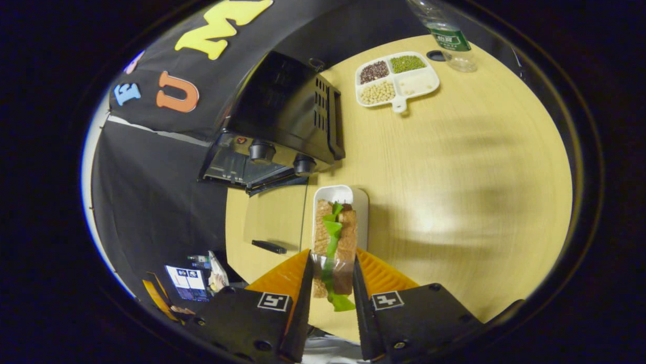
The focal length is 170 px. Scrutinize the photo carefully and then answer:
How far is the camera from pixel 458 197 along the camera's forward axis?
160 mm

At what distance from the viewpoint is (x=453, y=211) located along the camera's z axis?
6.32 inches

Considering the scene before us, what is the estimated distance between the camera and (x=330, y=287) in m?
0.108

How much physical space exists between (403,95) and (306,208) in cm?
32.0

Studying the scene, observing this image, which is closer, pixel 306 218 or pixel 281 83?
pixel 281 83

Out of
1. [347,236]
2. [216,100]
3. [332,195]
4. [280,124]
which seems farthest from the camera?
[216,100]

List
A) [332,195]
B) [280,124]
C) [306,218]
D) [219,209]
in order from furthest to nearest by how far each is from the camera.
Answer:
[219,209], [306,218], [332,195], [280,124]

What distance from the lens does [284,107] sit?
222 mm

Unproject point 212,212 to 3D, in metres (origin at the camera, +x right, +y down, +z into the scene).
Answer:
(-0.947, 0.285, 1.197)

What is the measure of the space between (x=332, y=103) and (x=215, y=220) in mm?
1395

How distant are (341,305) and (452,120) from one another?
30.0cm

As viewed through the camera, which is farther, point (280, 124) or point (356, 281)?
point (280, 124)

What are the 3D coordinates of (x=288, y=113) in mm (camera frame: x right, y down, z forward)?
(-51, -113, 226)

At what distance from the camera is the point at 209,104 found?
64.9 centimetres

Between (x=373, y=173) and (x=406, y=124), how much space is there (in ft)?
0.363

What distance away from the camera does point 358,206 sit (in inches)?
8.89

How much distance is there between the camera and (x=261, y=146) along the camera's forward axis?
200 millimetres

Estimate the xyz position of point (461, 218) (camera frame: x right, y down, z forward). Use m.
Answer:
(0.169, 0.050, 0.150)

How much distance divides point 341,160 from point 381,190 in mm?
105

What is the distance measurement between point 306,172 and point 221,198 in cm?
113.5

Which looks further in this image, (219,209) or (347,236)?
(219,209)

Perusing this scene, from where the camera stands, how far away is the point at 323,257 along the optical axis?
0.399 ft

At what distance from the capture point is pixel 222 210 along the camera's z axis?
1.242 m
